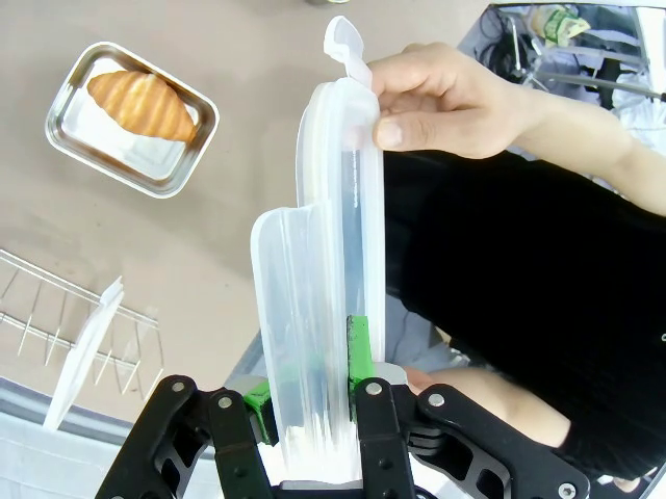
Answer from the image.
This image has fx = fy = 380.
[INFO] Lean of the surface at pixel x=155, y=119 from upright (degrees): 63
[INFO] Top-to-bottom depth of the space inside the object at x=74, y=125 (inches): 2
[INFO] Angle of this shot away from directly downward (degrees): 38
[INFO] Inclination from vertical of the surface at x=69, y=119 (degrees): 89
